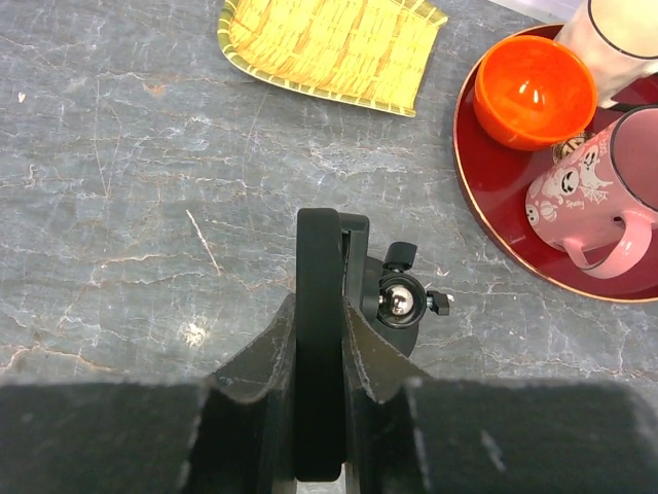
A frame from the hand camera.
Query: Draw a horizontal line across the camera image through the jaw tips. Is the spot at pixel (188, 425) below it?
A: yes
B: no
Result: A
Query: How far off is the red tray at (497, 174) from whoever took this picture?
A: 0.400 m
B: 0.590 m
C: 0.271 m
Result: A
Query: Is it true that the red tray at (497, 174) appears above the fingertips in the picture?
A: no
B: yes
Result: B
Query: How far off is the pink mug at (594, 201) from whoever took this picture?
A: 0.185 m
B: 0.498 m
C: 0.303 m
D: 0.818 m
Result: C
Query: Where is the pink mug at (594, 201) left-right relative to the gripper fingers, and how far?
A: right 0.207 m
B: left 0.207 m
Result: A
